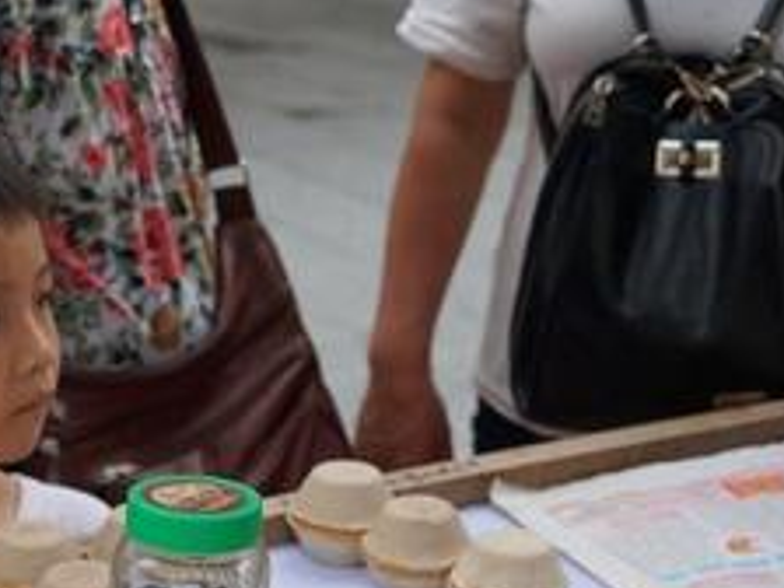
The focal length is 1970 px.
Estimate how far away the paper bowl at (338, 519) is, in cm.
170.7
